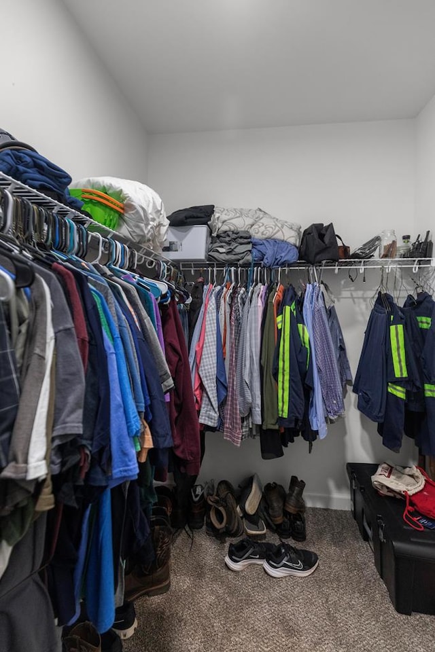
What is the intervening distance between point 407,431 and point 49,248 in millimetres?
2201

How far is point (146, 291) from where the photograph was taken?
1230 mm

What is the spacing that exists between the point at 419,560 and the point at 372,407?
0.74 metres

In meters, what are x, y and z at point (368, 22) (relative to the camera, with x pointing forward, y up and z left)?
(1.55, 1.46, -0.72)

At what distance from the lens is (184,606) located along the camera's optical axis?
1562mm

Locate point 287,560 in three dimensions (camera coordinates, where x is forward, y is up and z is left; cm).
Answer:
(180, -131, -39)

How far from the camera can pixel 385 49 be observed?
1709mm

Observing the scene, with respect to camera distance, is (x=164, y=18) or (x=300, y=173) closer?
(x=164, y=18)

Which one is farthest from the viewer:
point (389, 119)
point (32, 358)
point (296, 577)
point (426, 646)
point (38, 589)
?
point (389, 119)

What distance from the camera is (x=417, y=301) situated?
204cm

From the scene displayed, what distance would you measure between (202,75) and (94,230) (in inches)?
50.3

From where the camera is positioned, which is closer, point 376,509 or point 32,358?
point 32,358

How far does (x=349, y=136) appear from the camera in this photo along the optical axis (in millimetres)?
2355

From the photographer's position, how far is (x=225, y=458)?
97.5 inches

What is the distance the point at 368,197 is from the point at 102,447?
7.94 feet

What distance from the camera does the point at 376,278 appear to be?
2350 mm

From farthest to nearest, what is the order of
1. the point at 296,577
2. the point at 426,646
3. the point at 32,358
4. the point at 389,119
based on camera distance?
1. the point at 389,119
2. the point at 296,577
3. the point at 426,646
4. the point at 32,358

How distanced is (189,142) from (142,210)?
1.45 m

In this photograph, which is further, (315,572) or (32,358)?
(315,572)

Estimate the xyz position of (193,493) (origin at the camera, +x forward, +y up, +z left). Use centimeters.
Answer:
(220, -114, 16)

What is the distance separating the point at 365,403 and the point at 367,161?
1713mm

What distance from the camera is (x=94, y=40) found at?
170 centimetres

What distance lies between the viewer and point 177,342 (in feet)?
4.50
